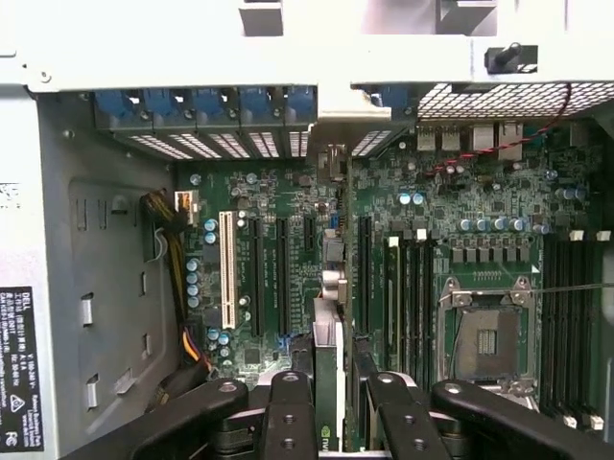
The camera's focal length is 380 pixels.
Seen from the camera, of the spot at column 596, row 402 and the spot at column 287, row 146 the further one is the spot at column 596, row 402.
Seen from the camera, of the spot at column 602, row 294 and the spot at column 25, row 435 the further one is the spot at column 602, row 294.
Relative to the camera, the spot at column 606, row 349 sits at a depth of 0.290 meters.
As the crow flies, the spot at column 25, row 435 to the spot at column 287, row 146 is 0.184 meters.
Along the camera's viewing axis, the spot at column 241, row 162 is 0.282 meters out.
